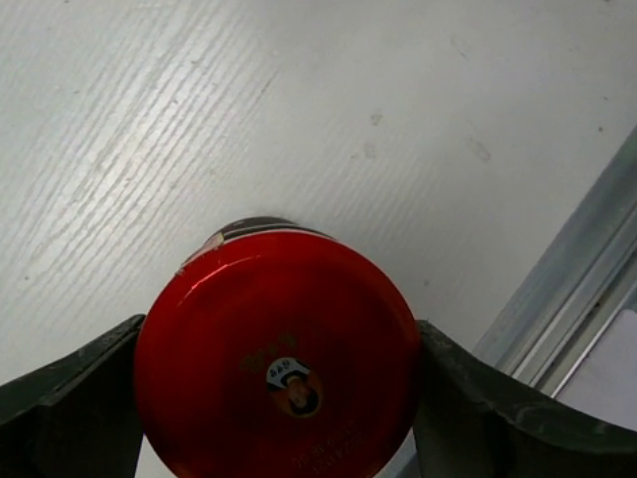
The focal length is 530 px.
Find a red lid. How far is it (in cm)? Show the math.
Pixel: (278, 346)
Edge pixels: (135, 372), (413, 372)
Size in pixels = 413 - 135 = 278 px
Actual size ≈ 6.3 cm
Distance from the camera = focal length · actual size / size in pixels = 530 · 6.3 / 278 = 12.0 cm
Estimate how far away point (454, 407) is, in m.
0.100
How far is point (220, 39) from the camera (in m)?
0.235
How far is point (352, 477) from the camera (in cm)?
12.2
